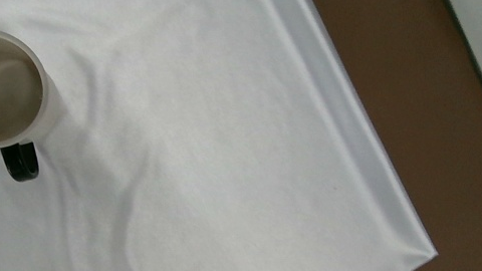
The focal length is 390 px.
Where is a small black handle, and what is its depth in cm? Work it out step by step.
Location: (20, 158)
Endpoints: (6, 166), (36, 157)
Span in the image = √((36 - 6)² + (166 - 157)²) = 31 px
Real span ≈ 3.1 cm
Depth = focal length · real span / span in the image = 390 · 3.1 / 31 = 39.0 cm
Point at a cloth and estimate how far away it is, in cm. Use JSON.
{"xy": [216, 198], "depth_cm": 44.6}
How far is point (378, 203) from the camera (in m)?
0.486
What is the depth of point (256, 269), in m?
0.463
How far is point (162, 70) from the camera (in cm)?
42.1
